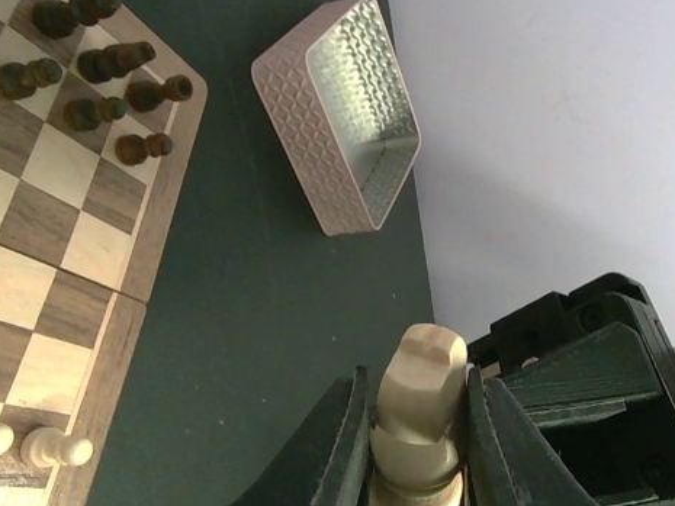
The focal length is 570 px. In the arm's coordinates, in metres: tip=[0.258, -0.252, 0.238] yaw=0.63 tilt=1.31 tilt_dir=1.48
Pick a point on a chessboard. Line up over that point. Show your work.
Chessboard: at (57, 226)
Spot straight below the gripper: left of the image
Gap right in the image ~ 0.066 m
Gap up in the image ~ 0.078 m
Image right, in the arm's axes = (cos(yaw), sin(yaw)) = (cos(0.63), sin(0.63)) = (0.808, 0.589)
Image up, in the arm's axes = (-sin(yaw), cos(yaw)) = (-0.589, 0.808)
Move = gap right * image right + gap up * image up = 0.066 * (0.808, 0.589) + 0.078 * (-0.589, 0.808) = (0.007, 0.102) m
Goal = tip + move = (0.258, -0.252) + (0.007, 0.102) = (0.265, -0.150) m
Distance to move = sqrt(0.007**2 + 0.102**2) = 0.102 m
Already lined up (within 0.02 m)? 0.102 >= 0.02, so no
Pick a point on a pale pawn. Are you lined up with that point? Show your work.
Pale pawn: at (47, 445)
Spot straight below the gripper: left of the image
Gap right in the image ~ 0.079 m
Gap up in the image ~ -0.013 m
Image right, in the arm's axes = (cos(yaw), sin(yaw)) = (cos(0.63), sin(0.63)) = (0.808, 0.589)
Image up, in the arm's axes = (-sin(yaw), cos(yaw)) = (-0.589, 0.808)
Move = gap right * image right + gap up * image up = 0.079 * (0.808, 0.589) + (-0.013) * (-0.589, 0.808) = (0.071, 0.036) m
Goal = tip + move = (0.258, -0.252) + (0.071, 0.036) = (0.329, -0.216) m
Distance to move = sqrt(0.071**2 + 0.036**2) = 0.080 m
Lined up (within 0.02 m)? 0.080 >= 0.02, so no
